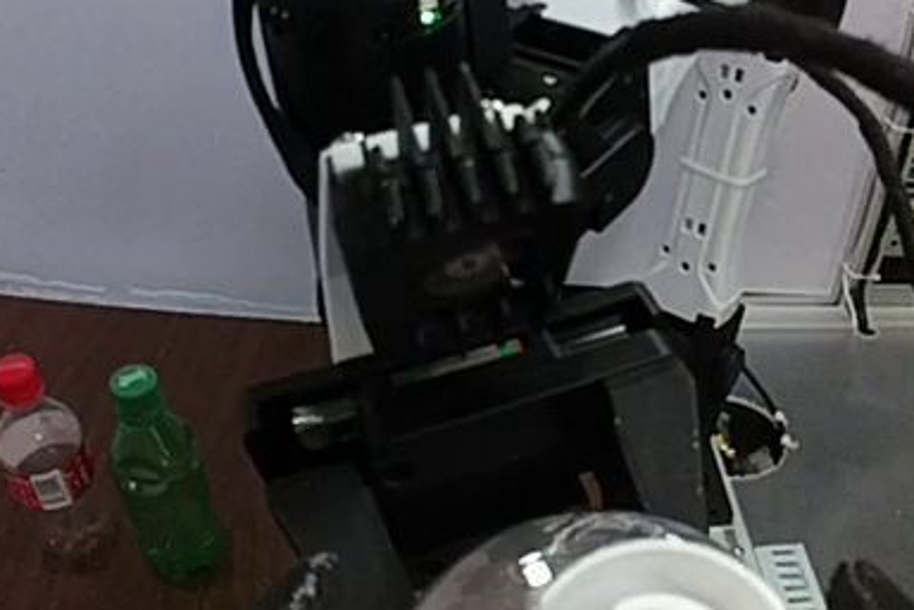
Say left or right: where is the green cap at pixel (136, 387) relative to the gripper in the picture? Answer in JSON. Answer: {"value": "left"}
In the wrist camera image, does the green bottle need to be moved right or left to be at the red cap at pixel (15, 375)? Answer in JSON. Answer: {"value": "left"}
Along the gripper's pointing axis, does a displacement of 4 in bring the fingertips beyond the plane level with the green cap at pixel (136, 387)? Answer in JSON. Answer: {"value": false}
